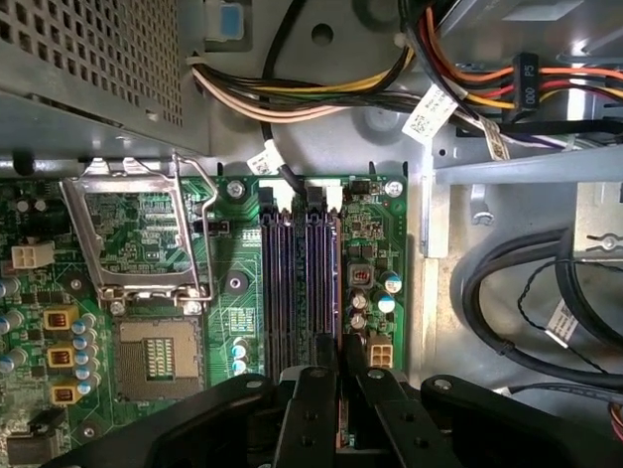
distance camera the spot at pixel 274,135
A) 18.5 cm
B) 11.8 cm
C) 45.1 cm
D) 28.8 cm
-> A) 18.5 cm
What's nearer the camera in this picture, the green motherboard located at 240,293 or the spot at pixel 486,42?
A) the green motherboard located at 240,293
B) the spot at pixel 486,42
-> B) the spot at pixel 486,42
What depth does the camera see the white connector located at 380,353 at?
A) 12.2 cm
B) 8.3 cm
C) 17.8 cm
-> C) 17.8 cm
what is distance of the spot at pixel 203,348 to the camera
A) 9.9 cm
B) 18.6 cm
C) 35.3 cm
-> B) 18.6 cm
